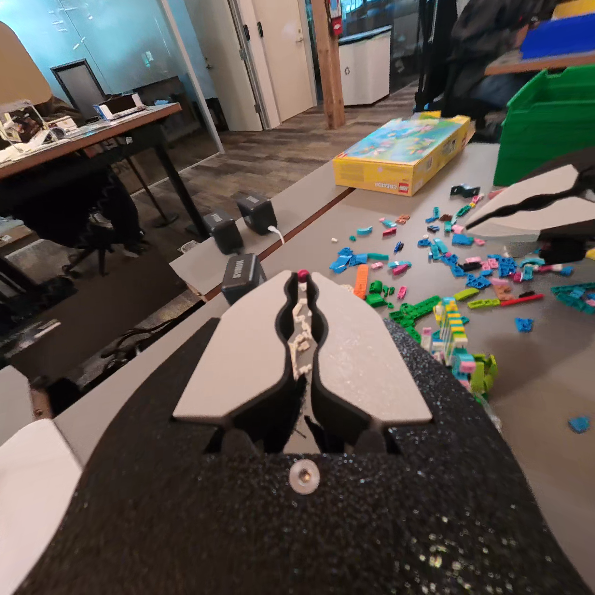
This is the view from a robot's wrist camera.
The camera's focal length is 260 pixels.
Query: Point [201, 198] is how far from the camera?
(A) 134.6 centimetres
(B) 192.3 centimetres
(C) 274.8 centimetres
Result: C
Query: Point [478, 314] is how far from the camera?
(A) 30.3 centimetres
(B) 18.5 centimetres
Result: A
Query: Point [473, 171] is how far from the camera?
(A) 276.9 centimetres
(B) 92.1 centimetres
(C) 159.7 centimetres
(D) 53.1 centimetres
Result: D
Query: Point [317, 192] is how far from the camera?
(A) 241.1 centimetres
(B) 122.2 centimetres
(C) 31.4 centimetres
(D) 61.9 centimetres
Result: D
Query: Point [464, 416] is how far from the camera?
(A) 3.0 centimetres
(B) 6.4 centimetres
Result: B
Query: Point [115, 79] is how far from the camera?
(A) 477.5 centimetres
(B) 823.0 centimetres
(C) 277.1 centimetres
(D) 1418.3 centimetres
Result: C
